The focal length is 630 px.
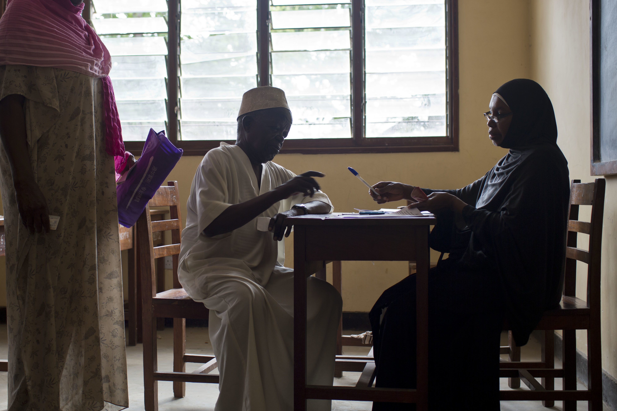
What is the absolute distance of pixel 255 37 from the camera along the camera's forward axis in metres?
4.46

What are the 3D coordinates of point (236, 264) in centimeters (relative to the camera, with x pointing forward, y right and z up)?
(245, -28, -23)

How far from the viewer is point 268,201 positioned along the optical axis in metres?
2.33

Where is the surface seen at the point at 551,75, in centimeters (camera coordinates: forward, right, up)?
(375, 141, 76)

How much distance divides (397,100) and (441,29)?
1.84 feet

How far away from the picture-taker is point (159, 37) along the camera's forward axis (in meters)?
4.52

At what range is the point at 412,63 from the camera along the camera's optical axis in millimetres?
4378

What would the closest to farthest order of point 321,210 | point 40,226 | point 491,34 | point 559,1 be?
1. point 40,226
2. point 321,210
3. point 559,1
4. point 491,34

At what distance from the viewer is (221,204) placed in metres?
2.37

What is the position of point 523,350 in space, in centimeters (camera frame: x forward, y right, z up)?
(383, 127, -86)

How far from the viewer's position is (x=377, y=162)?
14.3ft

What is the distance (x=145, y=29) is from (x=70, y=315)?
9.62ft

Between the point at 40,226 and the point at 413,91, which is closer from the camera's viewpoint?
the point at 40,226

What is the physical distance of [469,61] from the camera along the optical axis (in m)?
4.30

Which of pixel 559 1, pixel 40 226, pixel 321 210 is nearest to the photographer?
pixel 40 226

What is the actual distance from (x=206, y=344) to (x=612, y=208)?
2401 millimetres

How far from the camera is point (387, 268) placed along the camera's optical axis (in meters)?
4.38

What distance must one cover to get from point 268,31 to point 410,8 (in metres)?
1.00

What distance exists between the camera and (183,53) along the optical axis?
178 inches

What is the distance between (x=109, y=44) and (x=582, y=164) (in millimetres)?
3317

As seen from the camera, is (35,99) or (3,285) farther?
(3,285)

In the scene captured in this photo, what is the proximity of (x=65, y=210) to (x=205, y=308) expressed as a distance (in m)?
0.65

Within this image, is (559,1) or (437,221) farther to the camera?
(559,1)
